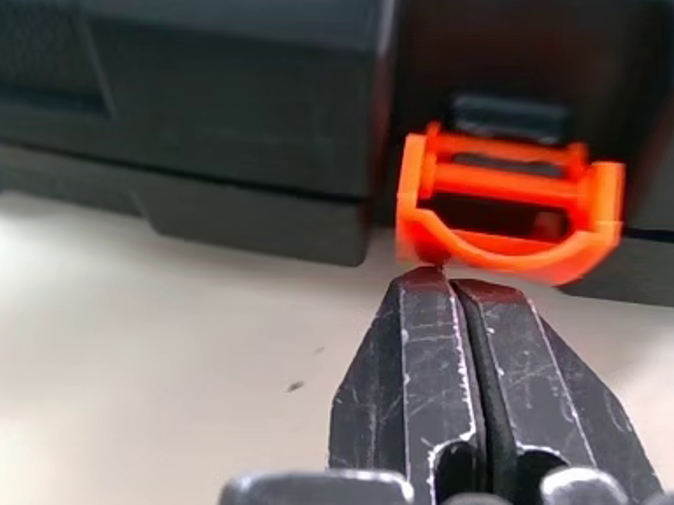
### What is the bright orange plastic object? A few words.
a latch on a case

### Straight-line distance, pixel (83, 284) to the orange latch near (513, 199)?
Approx. 8.0 centimeters.

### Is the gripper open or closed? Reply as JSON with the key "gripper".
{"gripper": "closed"}

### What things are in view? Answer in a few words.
gripper jaws, black case, orange latch, pale surface

